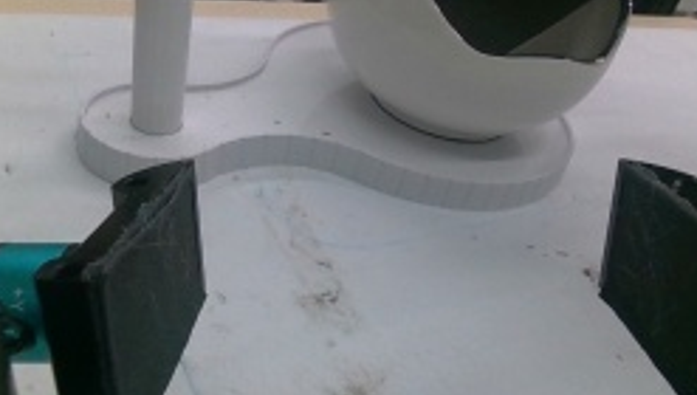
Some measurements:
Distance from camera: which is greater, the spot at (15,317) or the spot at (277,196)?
The spot at (277,196)
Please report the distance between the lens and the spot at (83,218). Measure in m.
Roughly 0.212 m
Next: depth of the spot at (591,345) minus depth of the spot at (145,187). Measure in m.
Roughly 0.129 m
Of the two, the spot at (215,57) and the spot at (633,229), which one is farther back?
The spot at (215,57)
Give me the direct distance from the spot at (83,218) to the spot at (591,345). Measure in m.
Roughly 0.187 m
